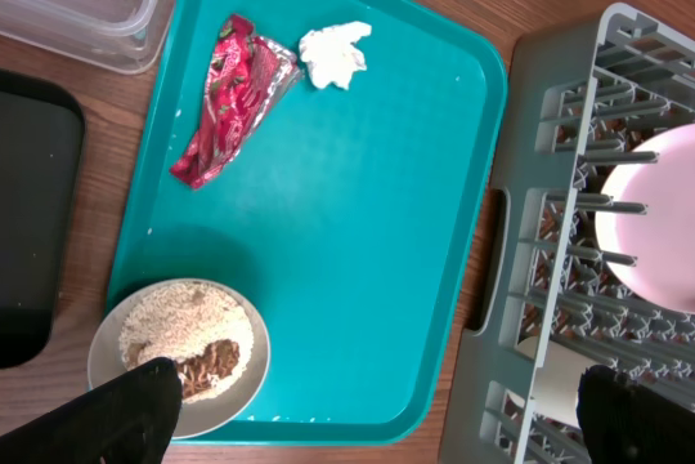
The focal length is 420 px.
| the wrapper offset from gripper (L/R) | Left: 0.119 meters |
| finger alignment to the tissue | Left: 0.037 meters; up: 0.053 meters |
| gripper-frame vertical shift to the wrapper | Up: 0.013 meters |
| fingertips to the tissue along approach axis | 0.298 meters |
